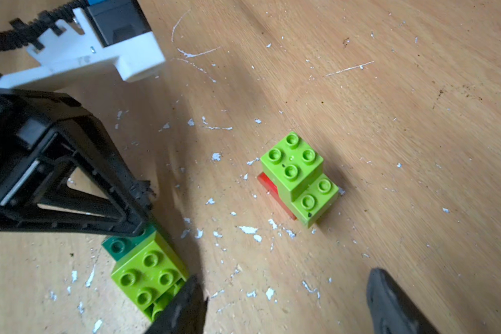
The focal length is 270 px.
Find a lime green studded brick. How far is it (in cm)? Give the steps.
Position in the image: (293, 163)
Edge pixels: (274, 146), (327, 208)
Size in pixels = √((327 − 274)² + (208 − 146)²) = 82 px
Actual size ≈ 5.4 cm
Depth = focal length × actual size ÷ size in pixels = 270 × 5.4 ÷ 82 = 17.8 cm
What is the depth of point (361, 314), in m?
0.182
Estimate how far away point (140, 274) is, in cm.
17.1
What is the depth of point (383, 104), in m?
0.273
